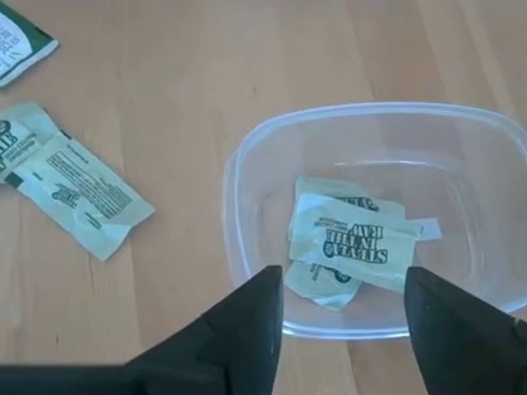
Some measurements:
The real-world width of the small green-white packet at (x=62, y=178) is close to 3.4 cm.
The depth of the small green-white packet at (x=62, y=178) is 19.3 cm.
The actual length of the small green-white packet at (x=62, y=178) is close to 5.9 cm.
